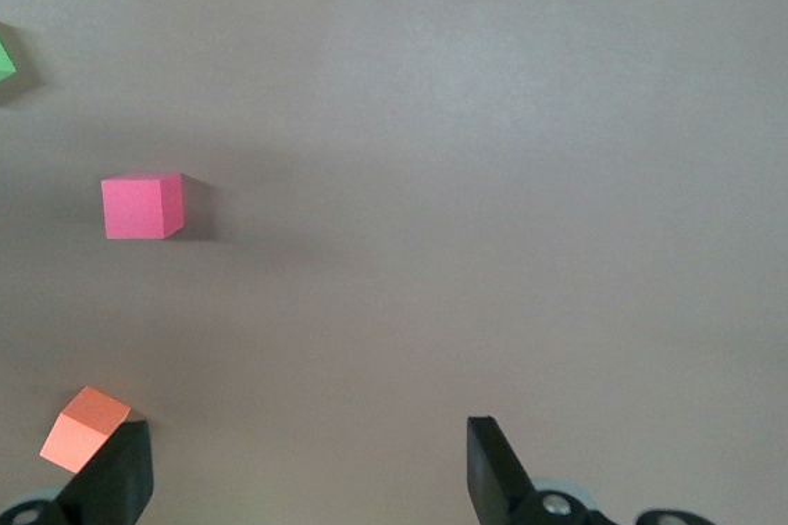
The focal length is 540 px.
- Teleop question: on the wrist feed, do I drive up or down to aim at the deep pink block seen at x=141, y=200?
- Up.
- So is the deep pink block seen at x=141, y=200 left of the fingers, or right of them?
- Left.
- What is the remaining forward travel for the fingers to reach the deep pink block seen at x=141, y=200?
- ~371 millimetres.
